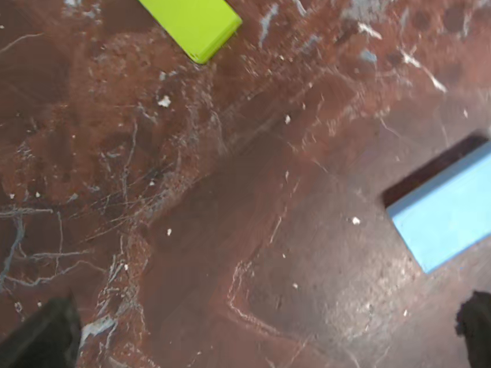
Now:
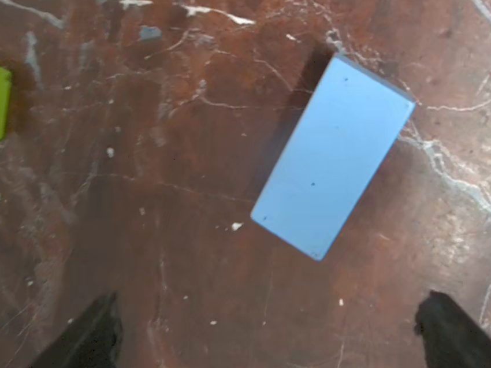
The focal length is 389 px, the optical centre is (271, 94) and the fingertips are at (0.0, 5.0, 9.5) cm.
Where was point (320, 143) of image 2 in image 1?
[467, 193]
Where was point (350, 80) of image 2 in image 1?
out of view
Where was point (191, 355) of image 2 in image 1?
[261, 304]
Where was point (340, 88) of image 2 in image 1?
out of view
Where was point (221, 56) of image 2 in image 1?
[410, 100]
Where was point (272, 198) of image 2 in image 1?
[417, 215]
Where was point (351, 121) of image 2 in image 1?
out of view
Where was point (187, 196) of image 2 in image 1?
[330, 181]
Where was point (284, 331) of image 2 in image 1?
[350, 316]
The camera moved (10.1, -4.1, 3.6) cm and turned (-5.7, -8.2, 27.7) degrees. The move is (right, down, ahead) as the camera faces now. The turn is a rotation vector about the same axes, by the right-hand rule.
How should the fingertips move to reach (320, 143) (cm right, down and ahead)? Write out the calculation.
In image 1: (467, 193)
Lens distortion: small
With the camera's turn undone = (467, 193) rotated by (5.7, 8.2, -27.7) degrees = (556, 37)
Disparity in x = 556 - 320 = 236 px
Pixels from centre = 556 - 271 = 285 px
Depth = (focal length * move right - pixels from centre * move ahead) / disparity = (389 * 10.1 - 285 * 3.6) / 236 = (3928.9 - 1026) / 236 = 2902.9 / 236 = 12.3 cm
Right of the camera = (x - centre x) * depth / focal length = (320 - 271) * 12.3 / 389 = 1.5 cm
Down from the camera = (y - centre y) * depth / focal length = (143 - 94) * 12.3 / 389 = 1.5 cm
From the fingertips = (right, down, depth) - fingertips = (1.5, 1.5, 12.3) - (0.0, 5.0, 9.5) = (1.5, -3.5, 2.8) cm
Would the fingertips close on that exact spot? no
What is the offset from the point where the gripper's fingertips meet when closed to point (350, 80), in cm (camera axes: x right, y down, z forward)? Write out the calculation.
In image 1: out of view, so can't triangulate
Depth: about 12.0 cm
Right of the camera = (x - centre x) * depth / focal length = (350 - 271) * 12.0 / 389 = 2.4 cm
Down from the camera = (y - centre y) * depth / focal length = (80 - 94) * 12.0 / 389 = -0.4 cm
From the fingertips = (right, down, depth) - fingertips = (2.4, -0.4, 12.0) - (0.0, 5.0, 9.5) = (2.4, -5.4, 2.5) cm
Would the fingertips close on that exact spot? no
